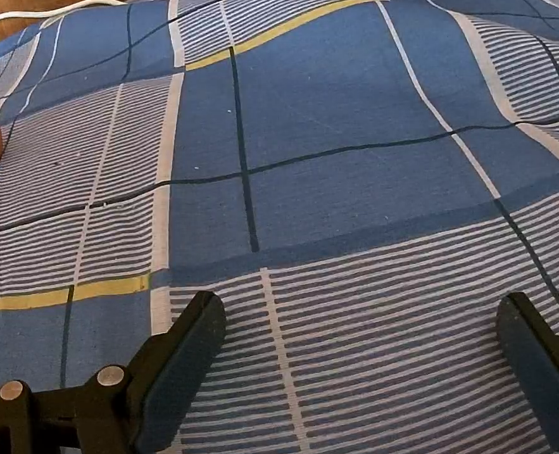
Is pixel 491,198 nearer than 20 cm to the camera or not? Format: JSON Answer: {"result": true}
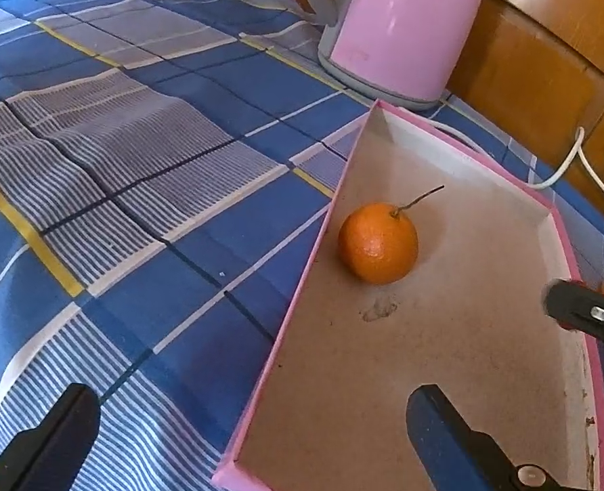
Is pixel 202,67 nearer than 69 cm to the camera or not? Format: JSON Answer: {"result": true}
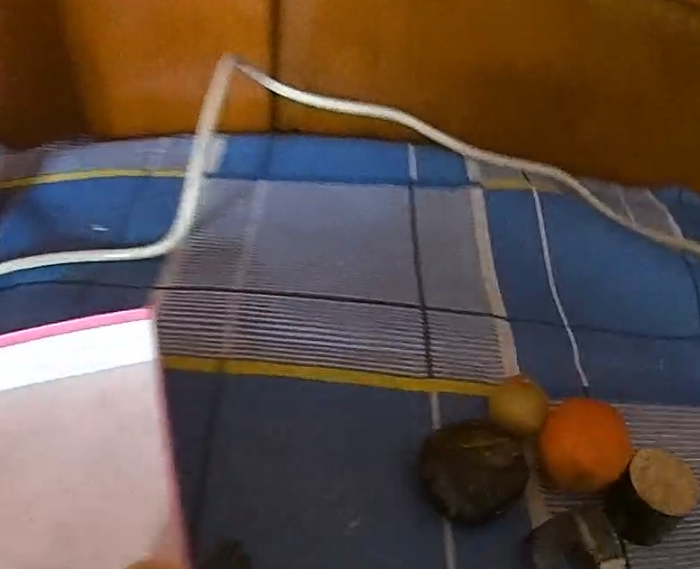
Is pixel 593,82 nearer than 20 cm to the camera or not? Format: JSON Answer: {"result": false}
